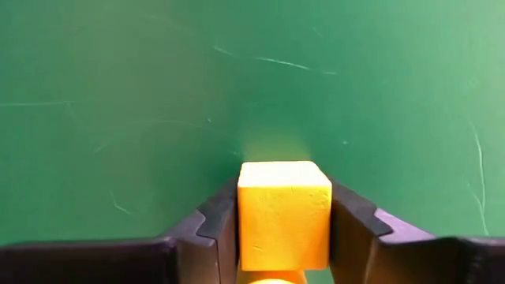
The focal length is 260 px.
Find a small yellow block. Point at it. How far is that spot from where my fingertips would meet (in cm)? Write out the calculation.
Where the fingertips would meet: pixel (282, 185), depth ~ 10.9 cm
Small yellow block: pixel (284, 212), depth ~ 7.8 cm
Ahead = object depth - fingertip depth = 7.8 - 10.9 = -3.1 cm
Right of the fingertips ~ -0.2 cm
Down from the fingertips ~ 0.3 cm
Distance = sqrt(ahead**2 + right**2 + down**2) = sqrt((-3.1)**2 + (-0.2)**2 + 0.3**2) = 3.1 cm
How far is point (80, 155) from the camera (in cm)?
10.1
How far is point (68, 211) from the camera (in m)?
0.105
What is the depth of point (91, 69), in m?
0.094
